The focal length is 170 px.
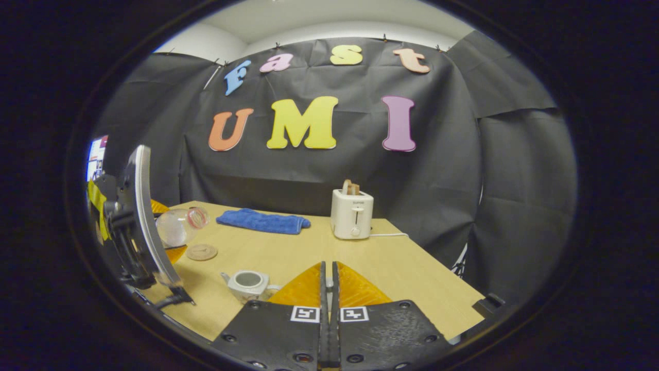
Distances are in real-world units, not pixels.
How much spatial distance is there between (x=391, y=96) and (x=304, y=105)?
1.339ft

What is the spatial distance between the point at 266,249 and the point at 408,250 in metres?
0.412

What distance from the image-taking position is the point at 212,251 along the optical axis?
35.2 centimetres

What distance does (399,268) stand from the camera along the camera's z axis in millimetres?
347

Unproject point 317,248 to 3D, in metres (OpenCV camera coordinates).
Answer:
(-0.022, 0.154, 0.475)

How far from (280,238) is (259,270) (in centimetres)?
20.4

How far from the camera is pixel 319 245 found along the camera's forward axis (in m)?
0.496

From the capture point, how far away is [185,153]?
28.75 inches

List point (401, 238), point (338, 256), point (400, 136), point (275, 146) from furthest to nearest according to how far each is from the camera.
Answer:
point (275, 146) > point (400, 136) > point (401, 238) > point (338, 256)

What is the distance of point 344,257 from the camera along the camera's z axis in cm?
41.9

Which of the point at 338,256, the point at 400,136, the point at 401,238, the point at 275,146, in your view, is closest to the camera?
the point at 338,256

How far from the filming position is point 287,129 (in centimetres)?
72.2

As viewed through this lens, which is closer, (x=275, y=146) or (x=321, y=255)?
(x=321, y=255)

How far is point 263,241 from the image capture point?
1.585 feet

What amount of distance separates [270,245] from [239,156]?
58.1 centimetres

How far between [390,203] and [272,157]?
608 mm

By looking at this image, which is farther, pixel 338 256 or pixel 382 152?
pixel 382 152

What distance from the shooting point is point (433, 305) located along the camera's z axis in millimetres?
191

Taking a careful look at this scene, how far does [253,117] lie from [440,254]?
4.149 ft

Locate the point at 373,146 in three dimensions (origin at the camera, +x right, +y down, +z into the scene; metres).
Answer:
(0.201, -0.264, 0.669)

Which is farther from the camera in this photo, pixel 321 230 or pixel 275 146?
pixel 275 146

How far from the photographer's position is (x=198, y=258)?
0.300m

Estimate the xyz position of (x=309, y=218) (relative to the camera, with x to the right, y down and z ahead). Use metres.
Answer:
(-0.072, 0.088, 0.772)
